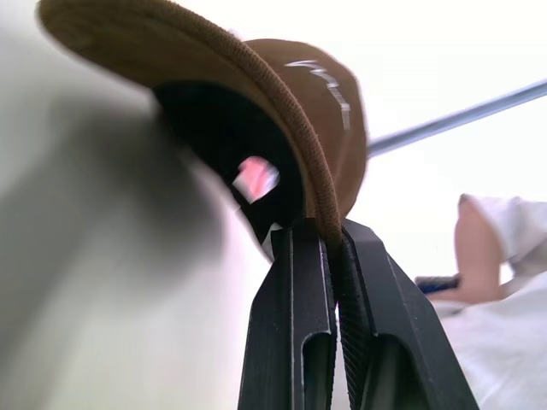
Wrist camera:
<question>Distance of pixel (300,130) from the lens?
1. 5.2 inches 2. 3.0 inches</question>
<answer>2. 3.0 inches</answer>
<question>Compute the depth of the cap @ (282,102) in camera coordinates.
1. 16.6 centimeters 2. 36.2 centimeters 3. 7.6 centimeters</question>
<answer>3. 7.6 centimeters</answer>
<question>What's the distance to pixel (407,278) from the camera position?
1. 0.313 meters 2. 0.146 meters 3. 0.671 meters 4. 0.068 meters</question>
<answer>4. 0.068 meters</answer>
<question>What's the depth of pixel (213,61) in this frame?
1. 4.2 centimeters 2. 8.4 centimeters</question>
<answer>2. 8.4 centimeters</answer>
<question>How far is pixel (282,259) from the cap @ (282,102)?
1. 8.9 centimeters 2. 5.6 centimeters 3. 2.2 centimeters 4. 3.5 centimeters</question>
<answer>4. 3.5 centimeters</answer>
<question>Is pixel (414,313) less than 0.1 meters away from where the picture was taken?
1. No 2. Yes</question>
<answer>2. Yes</answer>
